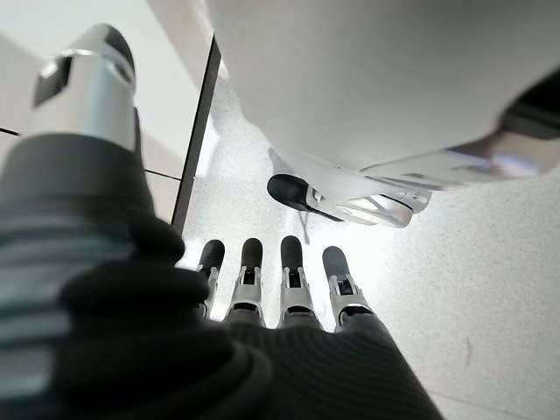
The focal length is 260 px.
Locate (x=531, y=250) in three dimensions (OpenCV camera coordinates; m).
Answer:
(0.502, 0.068, 0.458)

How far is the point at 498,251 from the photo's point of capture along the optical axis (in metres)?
0.470

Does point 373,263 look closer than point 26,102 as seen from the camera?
No

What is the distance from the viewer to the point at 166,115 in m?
0.472

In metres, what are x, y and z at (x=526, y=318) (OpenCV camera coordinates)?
(0.492, 0.191, 0.455)

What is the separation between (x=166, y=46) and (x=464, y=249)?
0.646 metres

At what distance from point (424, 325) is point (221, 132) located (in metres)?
0.582

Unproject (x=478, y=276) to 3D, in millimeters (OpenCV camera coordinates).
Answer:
(413, 119, 476)

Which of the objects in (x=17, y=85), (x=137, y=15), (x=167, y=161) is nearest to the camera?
(x=17, y=85)

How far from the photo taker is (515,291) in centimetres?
46.1

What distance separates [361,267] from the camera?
0.526m

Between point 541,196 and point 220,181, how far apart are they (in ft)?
2.053

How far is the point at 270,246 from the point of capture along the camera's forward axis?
1.901 ft

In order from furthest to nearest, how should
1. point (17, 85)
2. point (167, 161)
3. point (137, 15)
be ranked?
point (167, 161), point (137, 15), point (17, 85)

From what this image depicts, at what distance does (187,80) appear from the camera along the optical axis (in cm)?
50.6

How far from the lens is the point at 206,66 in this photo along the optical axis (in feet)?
1.801

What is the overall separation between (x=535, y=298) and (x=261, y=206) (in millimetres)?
542

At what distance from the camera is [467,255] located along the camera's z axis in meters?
0.482

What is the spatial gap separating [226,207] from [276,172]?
142 millimetres

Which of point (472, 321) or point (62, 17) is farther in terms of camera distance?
point (472, 321)

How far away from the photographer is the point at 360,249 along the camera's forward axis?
52.7 cm

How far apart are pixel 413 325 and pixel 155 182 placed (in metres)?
0.564

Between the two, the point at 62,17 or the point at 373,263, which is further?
the point at 373,263
